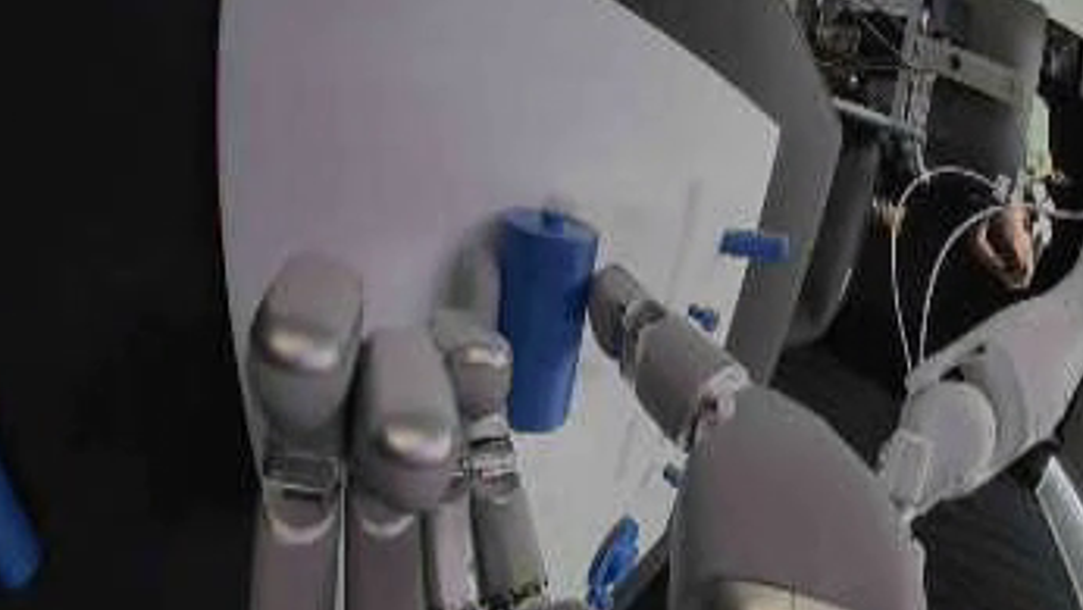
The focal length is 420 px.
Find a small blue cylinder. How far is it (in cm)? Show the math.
Pixel: (549, 317)
Edges: (499, 322), (583, 322)
Span in pixels = 583 - 499 = 84 px
Real span ≈ 3.0 cm
Depth = focal length * real span / span in pixels = 420 * 3.0 / 84 = 15.0 cm
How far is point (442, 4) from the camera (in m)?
0.10
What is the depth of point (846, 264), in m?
1.25
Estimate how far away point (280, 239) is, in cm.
9.2
